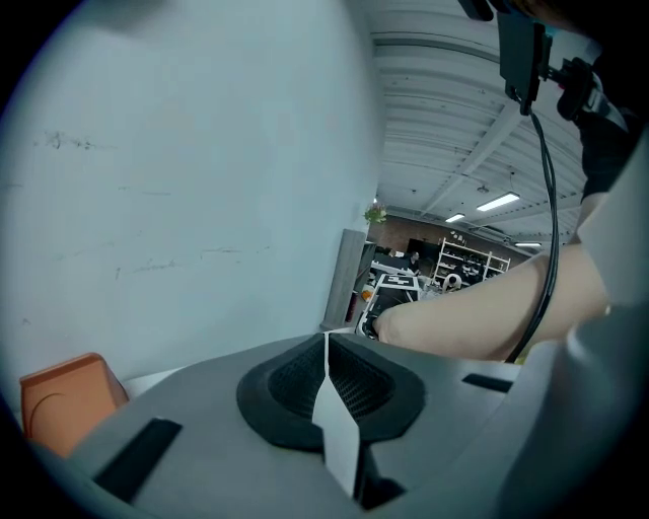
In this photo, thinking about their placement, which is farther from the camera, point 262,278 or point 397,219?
point 397,219

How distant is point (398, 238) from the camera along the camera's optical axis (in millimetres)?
5203

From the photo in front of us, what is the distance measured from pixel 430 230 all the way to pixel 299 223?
575.6cm

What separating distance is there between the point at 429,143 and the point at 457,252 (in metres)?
4.367

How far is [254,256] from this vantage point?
0.330 meters

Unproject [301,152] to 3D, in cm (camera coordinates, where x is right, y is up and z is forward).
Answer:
(-6.6, 29.1, 37.2)

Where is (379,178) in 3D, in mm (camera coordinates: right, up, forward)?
(1381, 2010, 3525)

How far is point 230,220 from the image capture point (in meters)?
0.252

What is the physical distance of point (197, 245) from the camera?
0.672 feet

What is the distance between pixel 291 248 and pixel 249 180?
239 mm

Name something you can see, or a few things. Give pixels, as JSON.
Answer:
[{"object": "plain white wall", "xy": [183, 182]}]

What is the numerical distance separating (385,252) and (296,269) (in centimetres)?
391.3

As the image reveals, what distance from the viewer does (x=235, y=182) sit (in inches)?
9.36

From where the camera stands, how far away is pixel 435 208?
4.236 metres

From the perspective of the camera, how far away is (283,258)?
17.26 inches

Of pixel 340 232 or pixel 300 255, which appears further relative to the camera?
pixel 340 232

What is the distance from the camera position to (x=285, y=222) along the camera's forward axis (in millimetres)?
402

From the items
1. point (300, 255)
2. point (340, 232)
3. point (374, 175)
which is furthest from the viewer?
point (374, 175)
